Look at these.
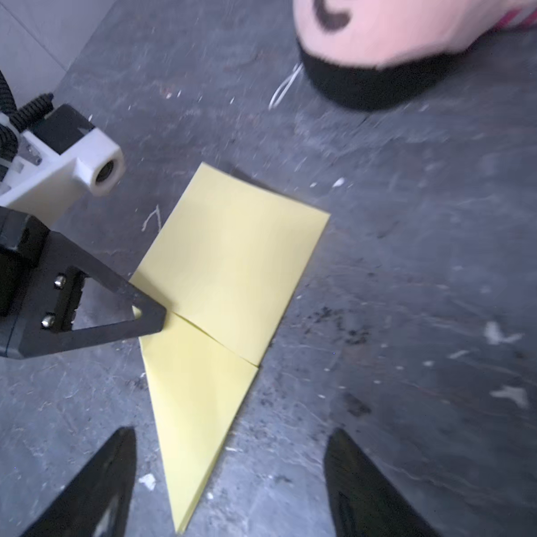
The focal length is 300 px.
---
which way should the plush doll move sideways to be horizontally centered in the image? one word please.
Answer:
left
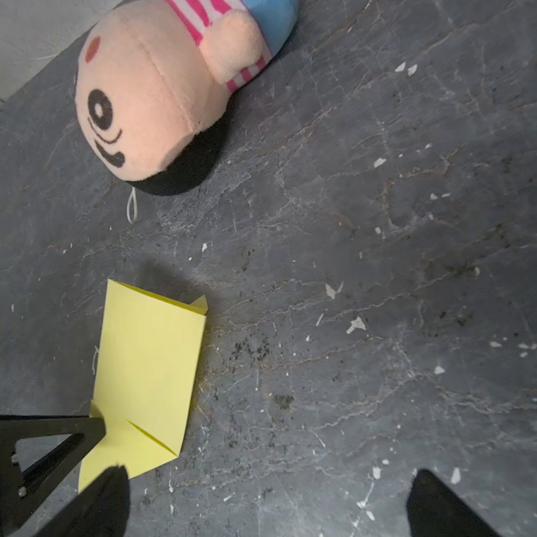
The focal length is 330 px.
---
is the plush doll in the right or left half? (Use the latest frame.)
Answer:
left
